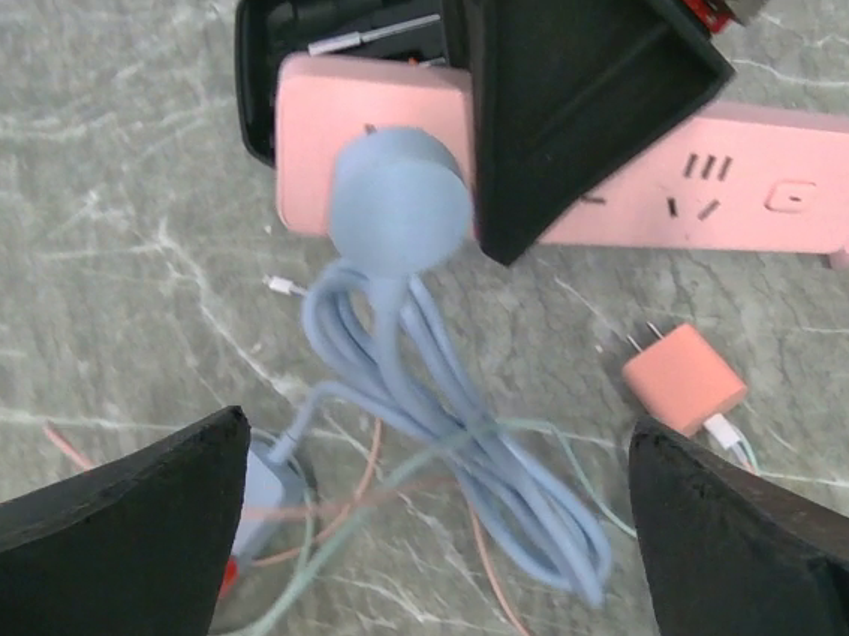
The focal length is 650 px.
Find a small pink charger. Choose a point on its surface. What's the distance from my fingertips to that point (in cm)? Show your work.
Where the fingertips would meet: pixel (438, 425), depth: about 14.9 cm
Small pink charger: pixel (683, 379), depth: about 30.8 cm
Ahead = object depth - fingertip depth = 30.8 - 14.9 = 15.9 cm
Right of the fingertips: about 11.0 cm
Down from the fingertips: about -0.3 cm
Total distance = sqrt(ahead^2 + right^2 + down^2) = sqrt(15.9^2 + 11.0^2 + (-0.3)^2) = 19.3 cm
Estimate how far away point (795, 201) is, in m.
0.217
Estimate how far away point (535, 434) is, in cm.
34.5
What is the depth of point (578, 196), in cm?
18.2
